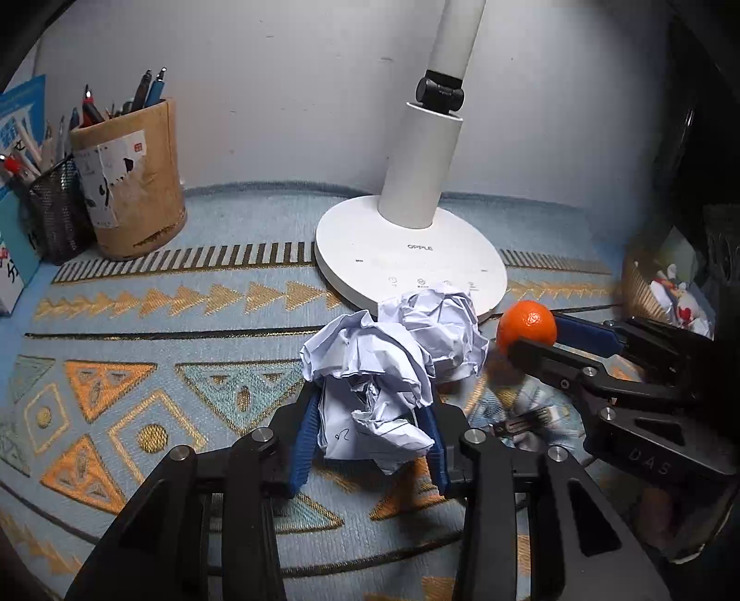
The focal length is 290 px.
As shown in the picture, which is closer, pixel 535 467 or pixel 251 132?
pixel 535 467

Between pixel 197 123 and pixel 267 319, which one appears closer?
pixel 267 319

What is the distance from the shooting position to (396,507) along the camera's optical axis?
0.11 m

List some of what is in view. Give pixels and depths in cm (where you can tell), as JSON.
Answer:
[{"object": "woven basket", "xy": [644, 287]}, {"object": "bamboo pen holder", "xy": [134, 185]}, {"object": "crumpled white paper ball", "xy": [370, 379], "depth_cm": 9.6}, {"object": "tangerine", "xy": [527, 324], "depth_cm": 13.5}, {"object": "mesh cup", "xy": [56, 208]}]

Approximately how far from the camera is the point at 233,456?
0.214 feet

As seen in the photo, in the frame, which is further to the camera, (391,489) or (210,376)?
(210,376)

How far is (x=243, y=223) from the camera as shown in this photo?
228mm

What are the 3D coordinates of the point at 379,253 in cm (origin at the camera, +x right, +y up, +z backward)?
(0.9, 4.0, -20.0)

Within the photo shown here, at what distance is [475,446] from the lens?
0.235ft

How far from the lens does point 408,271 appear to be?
7.58 inches

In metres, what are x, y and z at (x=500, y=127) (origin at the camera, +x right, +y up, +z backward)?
(0.150, 0.203, -0.245)

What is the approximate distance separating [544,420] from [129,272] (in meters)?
0.31

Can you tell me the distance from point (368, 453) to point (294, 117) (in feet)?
0.87

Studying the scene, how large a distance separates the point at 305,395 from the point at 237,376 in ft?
0.20

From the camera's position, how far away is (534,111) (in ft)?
0.75

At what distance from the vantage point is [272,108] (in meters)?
0.20

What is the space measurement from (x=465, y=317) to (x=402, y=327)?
1.52 inches

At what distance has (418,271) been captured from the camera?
0.20 meters
